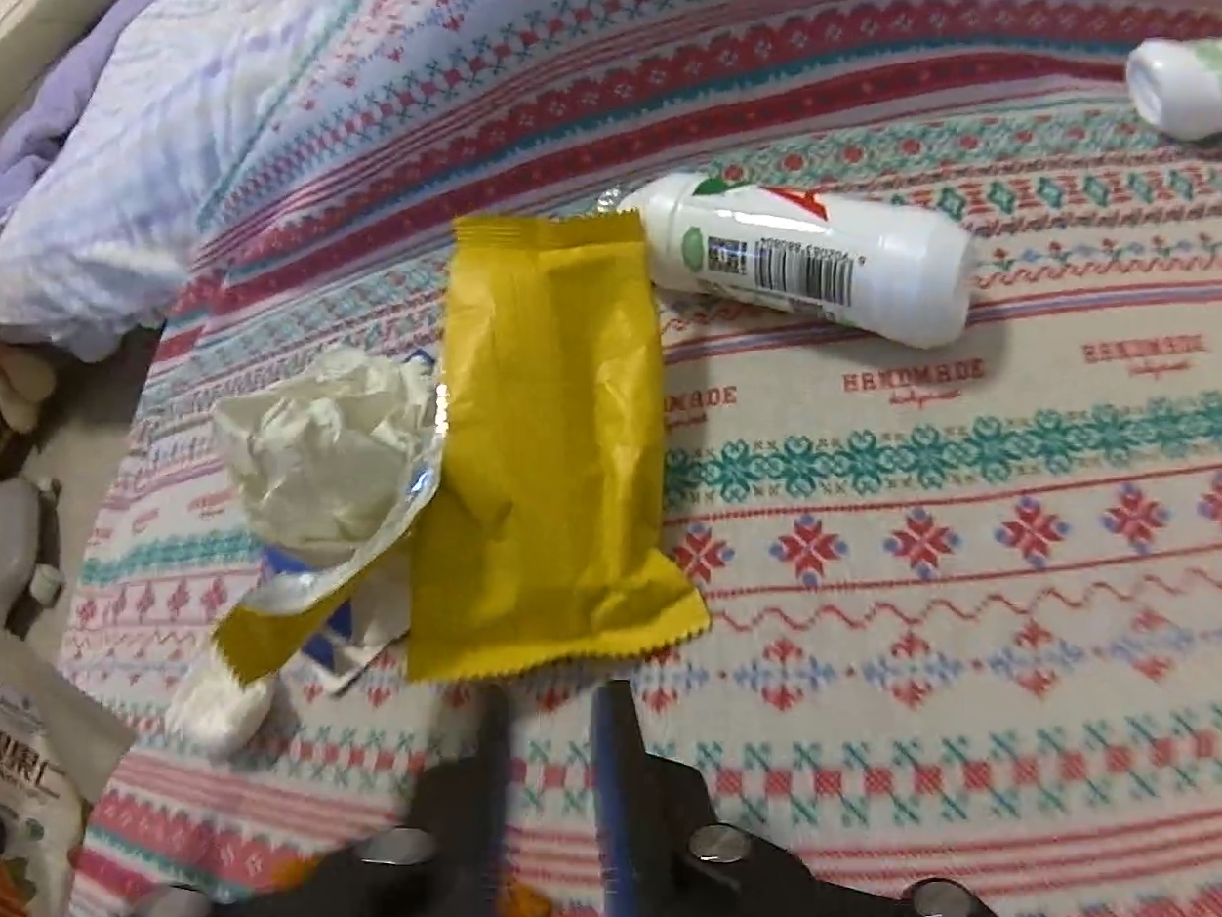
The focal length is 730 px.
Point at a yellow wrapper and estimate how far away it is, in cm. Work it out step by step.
Position in the image: (538, 558)
Opposite edges: (545, 220), (559, 658)
Size in pixels = √((559 - 545)² + (658 - 220)²) = 438 px
True size ≈ 10.2 cm
Depth = focal length · true size / size in pixels = 730 · 10.2 / 438 = 17.0 cm
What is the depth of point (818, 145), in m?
0.226
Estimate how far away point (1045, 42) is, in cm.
18.9
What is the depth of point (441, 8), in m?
0.219
